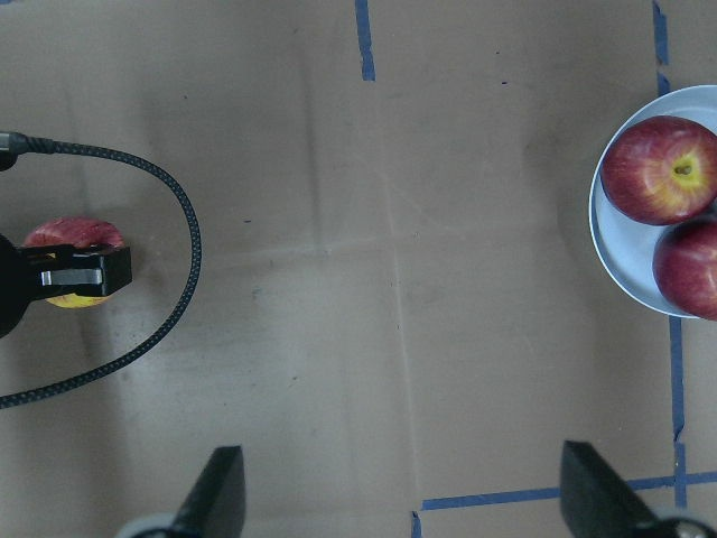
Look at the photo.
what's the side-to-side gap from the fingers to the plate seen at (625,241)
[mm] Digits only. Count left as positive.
-203
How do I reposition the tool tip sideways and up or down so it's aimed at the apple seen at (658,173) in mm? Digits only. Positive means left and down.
(-192, -106)
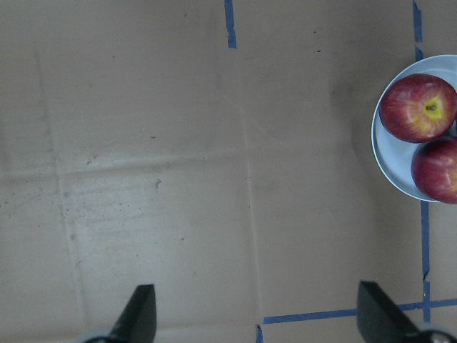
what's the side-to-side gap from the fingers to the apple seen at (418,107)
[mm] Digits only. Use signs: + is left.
-191
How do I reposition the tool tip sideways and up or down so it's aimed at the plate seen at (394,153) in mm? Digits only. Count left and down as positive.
(-198, -57)
